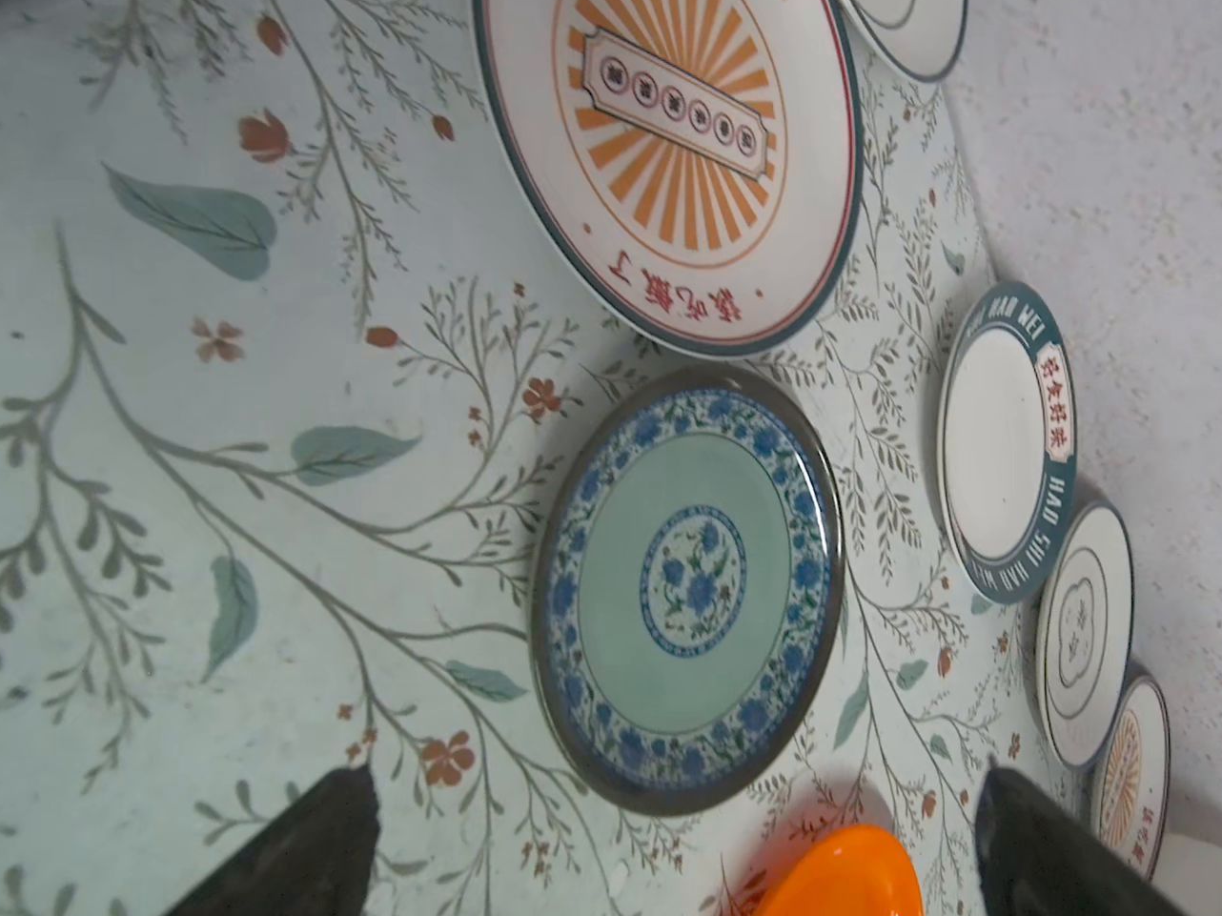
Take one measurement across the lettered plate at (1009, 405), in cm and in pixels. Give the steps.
Physical size: about 18.0 cm
Edge pixels: (1007, 282), (1007, 601)
Size in the image = 601 - 282 = 319 px
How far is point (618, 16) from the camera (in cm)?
22.2
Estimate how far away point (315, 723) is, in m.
0.170
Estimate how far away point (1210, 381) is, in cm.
40.4
